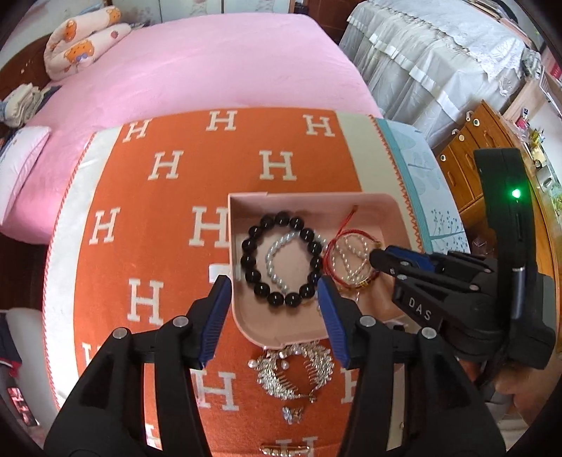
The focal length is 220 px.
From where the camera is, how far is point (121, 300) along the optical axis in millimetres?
182

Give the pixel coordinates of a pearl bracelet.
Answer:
[277, 253]

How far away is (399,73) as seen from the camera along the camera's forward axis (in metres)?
0.939

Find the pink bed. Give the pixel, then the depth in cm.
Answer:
[211, 59], 63.1 cm

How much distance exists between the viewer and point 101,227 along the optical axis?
0.697 ft

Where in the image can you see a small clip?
(292, 415)

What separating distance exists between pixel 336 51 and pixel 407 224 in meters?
0.951

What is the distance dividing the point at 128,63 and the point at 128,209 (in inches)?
40.19

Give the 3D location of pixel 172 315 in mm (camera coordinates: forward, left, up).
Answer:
(185, 104, -95)

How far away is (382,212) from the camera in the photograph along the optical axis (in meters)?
0.232

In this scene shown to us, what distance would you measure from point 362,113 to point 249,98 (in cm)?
32.7

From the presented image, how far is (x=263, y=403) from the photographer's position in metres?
0.156

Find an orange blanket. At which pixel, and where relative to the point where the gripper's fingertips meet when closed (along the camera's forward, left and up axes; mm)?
[146, 197], offset (106, 162, 64)

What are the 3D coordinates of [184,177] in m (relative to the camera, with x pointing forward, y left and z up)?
(0.252, 0.116, 0.055)

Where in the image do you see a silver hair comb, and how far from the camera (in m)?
(294,369), 0.174 m

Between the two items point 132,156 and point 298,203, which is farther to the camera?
point 132,156

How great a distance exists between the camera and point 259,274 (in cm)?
20.1

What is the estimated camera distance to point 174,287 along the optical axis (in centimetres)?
19.8

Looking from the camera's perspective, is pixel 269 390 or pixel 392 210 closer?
pixel 269 390

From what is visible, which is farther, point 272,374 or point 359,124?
point 359,124

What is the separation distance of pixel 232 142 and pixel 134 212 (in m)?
0.161

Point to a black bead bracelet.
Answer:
(253, 238)

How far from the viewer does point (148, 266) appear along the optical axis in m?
0.202
